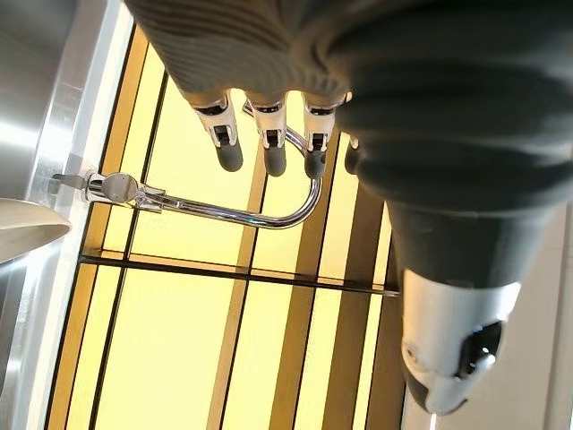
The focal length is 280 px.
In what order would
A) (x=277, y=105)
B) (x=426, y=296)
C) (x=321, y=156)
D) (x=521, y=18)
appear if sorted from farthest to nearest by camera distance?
(x=321, y=156) → (x=277, y=105) → (x=426, y=296) → (x=521, y=18)

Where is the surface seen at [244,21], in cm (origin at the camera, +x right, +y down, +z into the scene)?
(-1.0, -4.6, 6.1)

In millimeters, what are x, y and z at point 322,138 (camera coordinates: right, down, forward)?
(22, -65, 195)

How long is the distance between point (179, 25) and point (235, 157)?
97 mm

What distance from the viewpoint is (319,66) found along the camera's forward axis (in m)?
0.066

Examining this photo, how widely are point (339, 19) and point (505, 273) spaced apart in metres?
0.053

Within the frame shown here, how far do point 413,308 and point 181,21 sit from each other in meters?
0.084

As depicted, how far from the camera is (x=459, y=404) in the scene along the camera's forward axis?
7.9 cm

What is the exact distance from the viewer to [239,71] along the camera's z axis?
84mm

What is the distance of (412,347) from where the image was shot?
65 mm

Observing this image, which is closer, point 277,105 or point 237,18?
point 237,18

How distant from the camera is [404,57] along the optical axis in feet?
0.153

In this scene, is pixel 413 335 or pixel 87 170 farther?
pixel 87 170

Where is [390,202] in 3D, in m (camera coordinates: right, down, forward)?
(0.022, -0.006, 0.061)

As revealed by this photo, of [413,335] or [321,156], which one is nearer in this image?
[413,335]

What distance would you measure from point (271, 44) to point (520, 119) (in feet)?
0.180

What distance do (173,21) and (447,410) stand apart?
0.399 ft

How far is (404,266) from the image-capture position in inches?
2.62

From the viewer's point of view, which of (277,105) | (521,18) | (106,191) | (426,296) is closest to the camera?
(521,18)

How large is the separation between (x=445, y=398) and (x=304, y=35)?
9.2 cm

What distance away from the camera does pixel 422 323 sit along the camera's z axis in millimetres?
62

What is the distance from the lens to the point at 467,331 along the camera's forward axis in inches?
2.29

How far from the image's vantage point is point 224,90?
0.098m
